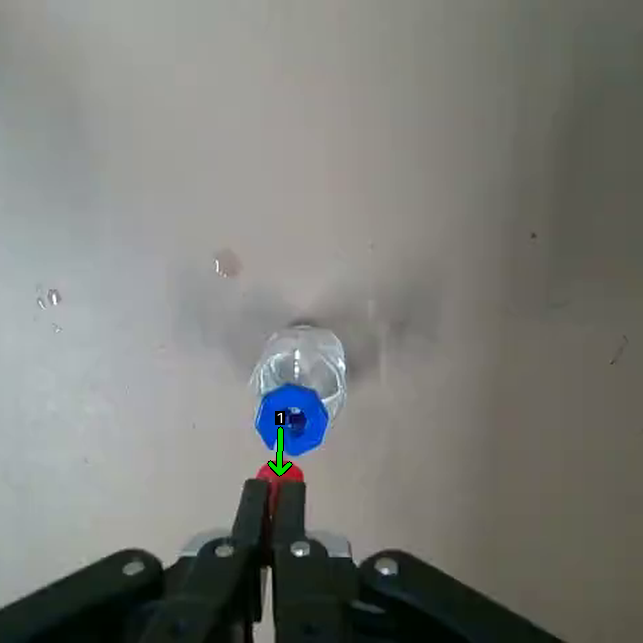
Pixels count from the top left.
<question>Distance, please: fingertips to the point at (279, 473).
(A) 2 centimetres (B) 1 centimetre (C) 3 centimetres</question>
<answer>B</answer>
